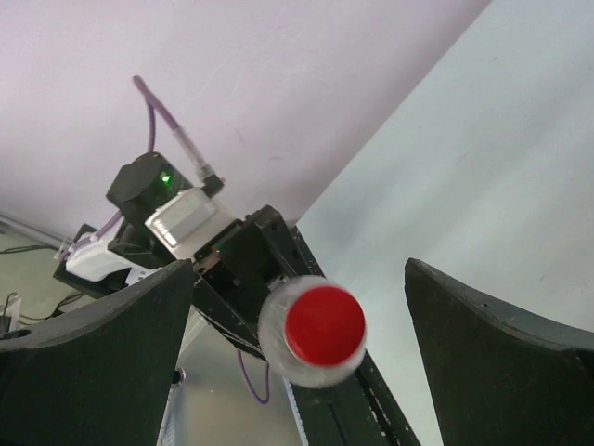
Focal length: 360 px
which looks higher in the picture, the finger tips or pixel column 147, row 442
the finger tips

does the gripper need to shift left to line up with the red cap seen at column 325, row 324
nope

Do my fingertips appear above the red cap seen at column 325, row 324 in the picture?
yep

